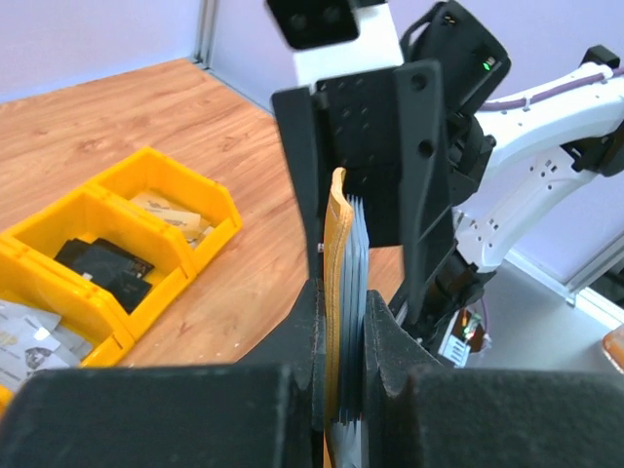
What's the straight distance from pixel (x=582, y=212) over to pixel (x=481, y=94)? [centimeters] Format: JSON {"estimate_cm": 64.2}
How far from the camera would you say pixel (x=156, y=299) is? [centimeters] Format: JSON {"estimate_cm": 52.9}
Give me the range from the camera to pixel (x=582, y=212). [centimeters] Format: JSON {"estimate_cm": 77.8}
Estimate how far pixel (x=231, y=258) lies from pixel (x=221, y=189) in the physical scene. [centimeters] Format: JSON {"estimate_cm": 10.6}
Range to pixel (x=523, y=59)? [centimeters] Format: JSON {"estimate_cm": 71.0}
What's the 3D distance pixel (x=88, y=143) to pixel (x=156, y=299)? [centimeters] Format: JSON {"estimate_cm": 35.5}
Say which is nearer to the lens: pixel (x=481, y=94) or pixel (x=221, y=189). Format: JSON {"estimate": "pixel (x=481, y=94)"}
